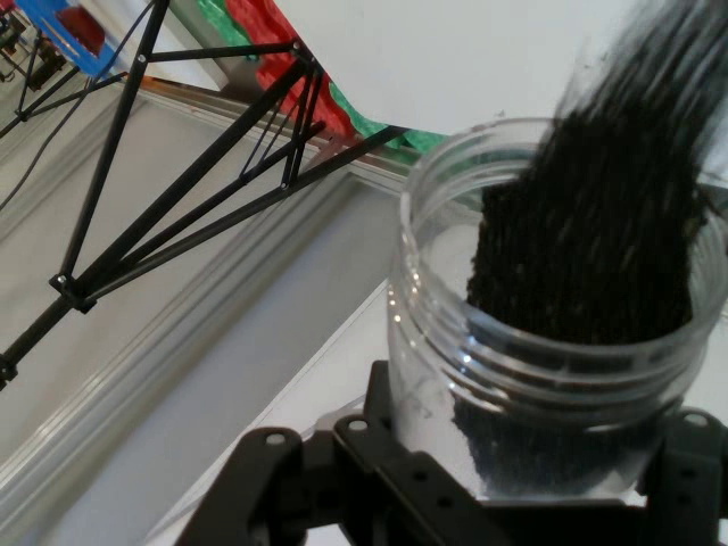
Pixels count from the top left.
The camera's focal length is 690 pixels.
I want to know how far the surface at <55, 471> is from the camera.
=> I'd say 113.0 cm.
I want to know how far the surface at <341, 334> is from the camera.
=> I'd say 92.5 cm.
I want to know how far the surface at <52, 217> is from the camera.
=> I'd say 261.5 cm.
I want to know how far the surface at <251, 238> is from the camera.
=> I'd say 115.7 cm.
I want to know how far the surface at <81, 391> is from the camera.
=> I'd say 112.7 cm.
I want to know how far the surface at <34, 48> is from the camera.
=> I'd say 359.6 cm.
